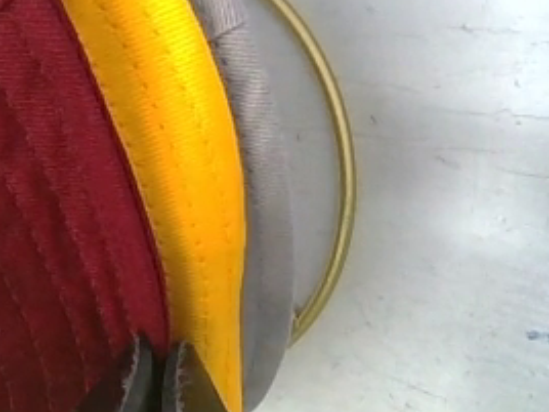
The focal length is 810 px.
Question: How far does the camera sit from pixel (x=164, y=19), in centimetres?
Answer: 12.6 centimetres.

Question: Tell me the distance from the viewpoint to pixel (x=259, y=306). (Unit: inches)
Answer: 6.7 inches.

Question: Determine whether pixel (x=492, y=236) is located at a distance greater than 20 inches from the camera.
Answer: No.

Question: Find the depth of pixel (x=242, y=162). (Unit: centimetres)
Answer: 15.4 centimetres.

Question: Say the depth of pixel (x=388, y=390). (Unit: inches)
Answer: 9.4 inches.

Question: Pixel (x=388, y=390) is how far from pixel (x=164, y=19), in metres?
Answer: 0.150 metres.

